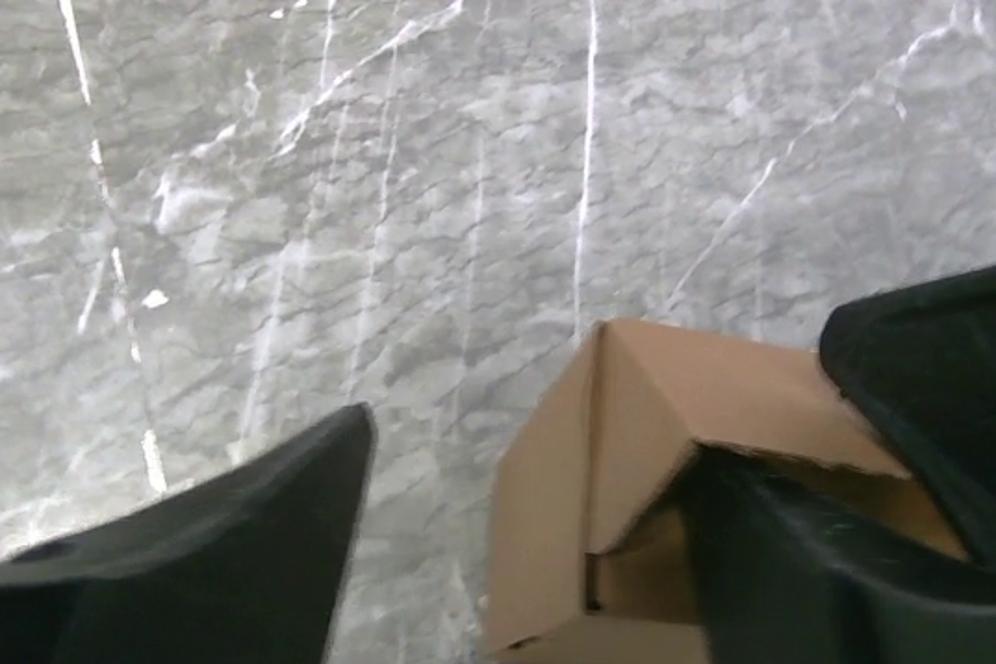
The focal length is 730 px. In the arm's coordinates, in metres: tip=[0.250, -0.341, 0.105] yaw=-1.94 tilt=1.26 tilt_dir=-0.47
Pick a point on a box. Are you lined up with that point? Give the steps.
Box: at (592, 507)
Spot straight below the gripper: (452, 496)
Error right in the image ≈ 0.016 m
Error up in the image ≈ -0.015 m
Image right, in the arm's axes = (cos(yaw), sin(yaw)) = (cos(-1.94), sin(-1.94)) = (-0.361, -0.933)
Image up, in the arm's axes = (-sin(yaw), cos(yaw)) = (0.933, -0.361)
Move = error right * image right + error up * image up = 0.016 * (-0.361, -0.933) + (-0.015) * (0.933, -0.361) = (-0.020, -0.010) m
Target = tip + move = (0.250, -0.341) + (-0.020, -0.010) = (0.230, -0.351) m
Distance to move = sqrt((-0.020)^2 + (-0.010)^2) = 0.022 m
Lined up (within 0.02 m)? 0.022 >= 0.02, so no
